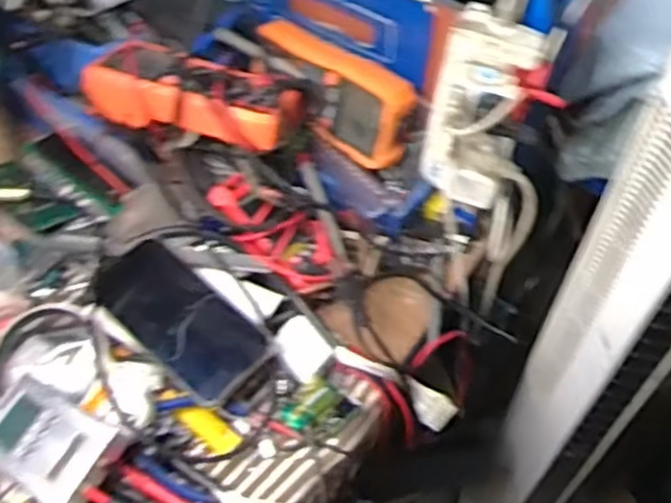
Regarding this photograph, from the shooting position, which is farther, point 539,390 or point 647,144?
point 539,390

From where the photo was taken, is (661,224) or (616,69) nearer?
(661,224)

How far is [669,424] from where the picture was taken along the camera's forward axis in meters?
1.212

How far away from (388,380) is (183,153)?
0.274 m

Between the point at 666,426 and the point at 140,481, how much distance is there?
932 millimetres

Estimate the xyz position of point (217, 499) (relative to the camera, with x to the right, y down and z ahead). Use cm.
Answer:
(-9.1, 19.2, 60.1)

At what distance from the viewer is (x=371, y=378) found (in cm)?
66.8

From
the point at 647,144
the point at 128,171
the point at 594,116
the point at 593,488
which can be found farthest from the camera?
the point at 593,488

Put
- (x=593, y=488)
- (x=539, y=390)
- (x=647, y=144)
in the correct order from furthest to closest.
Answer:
1. (x=593, y=488)
2. (x=539, y=390)
3. (x=647, y=144)

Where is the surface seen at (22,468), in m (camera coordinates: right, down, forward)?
(-0.222, 0.154, 0.557)

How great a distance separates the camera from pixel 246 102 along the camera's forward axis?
686 millimetres

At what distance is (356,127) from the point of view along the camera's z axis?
726mm

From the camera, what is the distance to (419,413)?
2.286 feet

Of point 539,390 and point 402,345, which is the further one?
point 539,390

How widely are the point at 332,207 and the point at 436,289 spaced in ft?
0.416

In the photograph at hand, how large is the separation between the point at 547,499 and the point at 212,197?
590mm

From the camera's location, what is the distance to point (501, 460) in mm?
1013

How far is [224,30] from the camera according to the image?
0.771 meters

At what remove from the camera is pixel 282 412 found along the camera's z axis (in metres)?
0.639

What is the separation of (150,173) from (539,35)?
1.163 ft

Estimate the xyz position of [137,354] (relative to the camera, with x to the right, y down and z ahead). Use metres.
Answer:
(-0.166, 0.086, 0.652)

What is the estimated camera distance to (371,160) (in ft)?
2.401

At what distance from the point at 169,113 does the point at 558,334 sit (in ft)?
1.515
